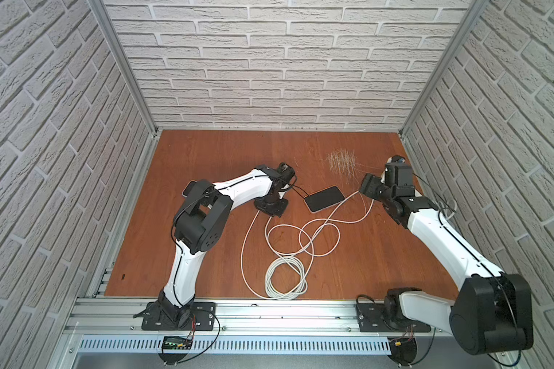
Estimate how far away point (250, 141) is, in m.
1.19
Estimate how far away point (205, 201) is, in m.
0.58
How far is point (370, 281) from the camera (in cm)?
82.1
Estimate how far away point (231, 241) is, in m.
0.90
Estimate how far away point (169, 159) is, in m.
1.13
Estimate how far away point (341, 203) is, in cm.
98.0
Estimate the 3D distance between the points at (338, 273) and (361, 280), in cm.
7.0
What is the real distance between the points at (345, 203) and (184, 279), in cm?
62.6
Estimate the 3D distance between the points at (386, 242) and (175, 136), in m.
0.96
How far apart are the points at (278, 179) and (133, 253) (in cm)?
56.0
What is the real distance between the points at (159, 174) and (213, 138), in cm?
27.9
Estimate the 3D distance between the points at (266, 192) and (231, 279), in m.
0.33
